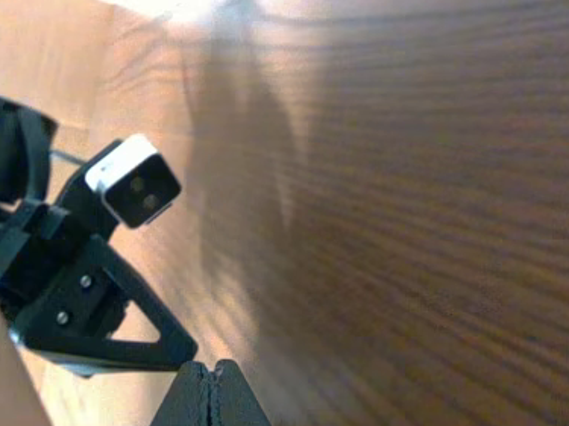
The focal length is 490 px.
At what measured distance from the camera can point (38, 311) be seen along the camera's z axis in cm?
22.0

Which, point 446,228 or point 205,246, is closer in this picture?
point 446,228

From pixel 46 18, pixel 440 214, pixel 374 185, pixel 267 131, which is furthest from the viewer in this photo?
pixel 46 18

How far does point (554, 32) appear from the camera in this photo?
15.9 cm

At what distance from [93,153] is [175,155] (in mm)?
396

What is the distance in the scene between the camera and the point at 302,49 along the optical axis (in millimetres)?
272

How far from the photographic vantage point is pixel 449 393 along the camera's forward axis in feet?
0.550

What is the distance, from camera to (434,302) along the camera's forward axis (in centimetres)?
17.8

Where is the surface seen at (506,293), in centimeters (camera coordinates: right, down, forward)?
(6.5, 2.4, 15.8)

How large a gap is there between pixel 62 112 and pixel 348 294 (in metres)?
0.712

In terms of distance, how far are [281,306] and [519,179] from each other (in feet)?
0.427

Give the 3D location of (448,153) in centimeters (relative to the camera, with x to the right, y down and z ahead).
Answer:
(5.6, -2.1, 18.3)

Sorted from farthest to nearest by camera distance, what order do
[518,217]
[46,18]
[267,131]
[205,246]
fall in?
[46,18] > [205,246] > [267,131] > [518,217]

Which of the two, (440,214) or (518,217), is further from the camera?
(440,214)

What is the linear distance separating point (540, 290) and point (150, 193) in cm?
19.7

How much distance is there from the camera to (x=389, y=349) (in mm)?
191

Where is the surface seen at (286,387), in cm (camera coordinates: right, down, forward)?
(0.0, 8.4, 23.9)

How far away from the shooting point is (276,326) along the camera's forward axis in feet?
0.831

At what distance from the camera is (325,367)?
0.218m

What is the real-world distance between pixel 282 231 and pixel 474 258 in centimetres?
11.1

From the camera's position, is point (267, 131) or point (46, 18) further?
point (46, 18)

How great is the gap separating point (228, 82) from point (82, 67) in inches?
21.06

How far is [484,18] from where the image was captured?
0.179 m
